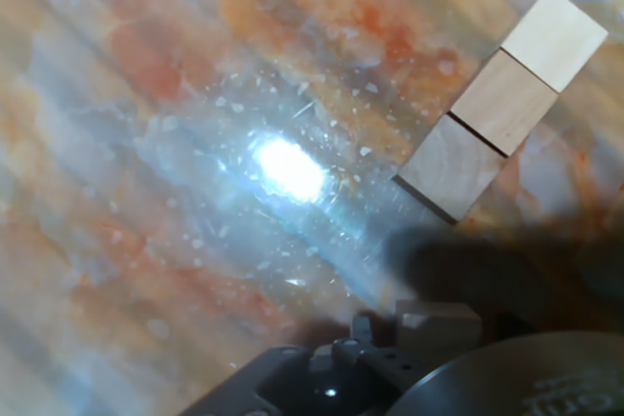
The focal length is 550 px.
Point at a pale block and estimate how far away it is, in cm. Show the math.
Position in the image: (448, 172)
Endpoints: (424, 203), (475, 137)
Apparent size = √((475 - 424)² + (203 - 137)²) = 83 px
Physical size ≈ 3.1 cm
Distance from the camera = focal length · physical size / apparent size = 550 · 3.1 / 83 = 20.5 cm
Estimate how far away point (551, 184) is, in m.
0.237
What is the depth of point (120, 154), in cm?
23.8
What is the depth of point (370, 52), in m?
0.238
